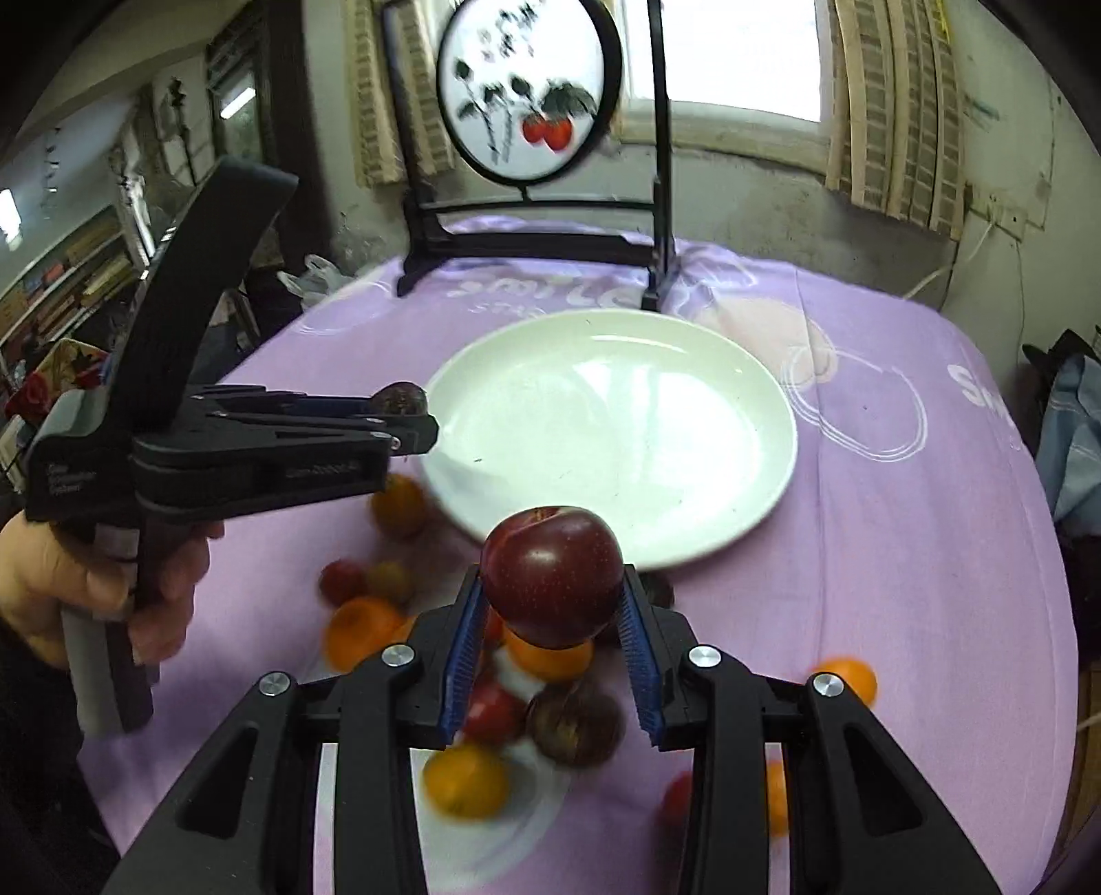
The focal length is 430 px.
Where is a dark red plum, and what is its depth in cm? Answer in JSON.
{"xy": [552, 575], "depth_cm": 9.7}
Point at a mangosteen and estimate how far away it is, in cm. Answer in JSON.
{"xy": [403, 398], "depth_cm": 20.2}
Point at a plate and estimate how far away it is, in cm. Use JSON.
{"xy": [660, 420], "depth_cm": 29.6}
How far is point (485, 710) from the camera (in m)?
0.159
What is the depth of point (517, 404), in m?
0.323
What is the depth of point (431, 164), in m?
0.942
